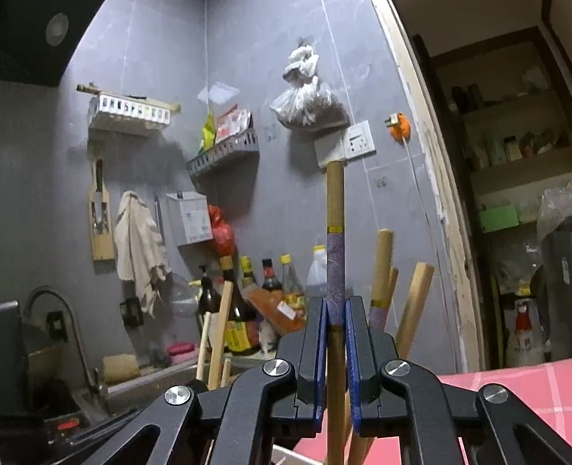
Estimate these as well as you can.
What's the depth of the spot at pixel (121, 394) in this frame? Use inches. Roughly is fine.
24

From the camera, how far is the spot at pixel (114, 378)? Use inches. Roughly is fine.
26

Compute the depth of the spot at pixel (393, 177) in camera coordinates. Use inches. Roughly is fine.
30

Distance between the spot at pixel (393, 177) and the spot at pixel (532, 114) please
Use inches. Roughly is fine.
61

How much distance lies between the spot at pixel (132, 24) and the spot at pixel (121, 394), point to point? Use inches. Roughly is fine.
48

How far away does the spot at pixel (532, 114) sit from the point where this was shot? Use inches. Roughly is fine.
57

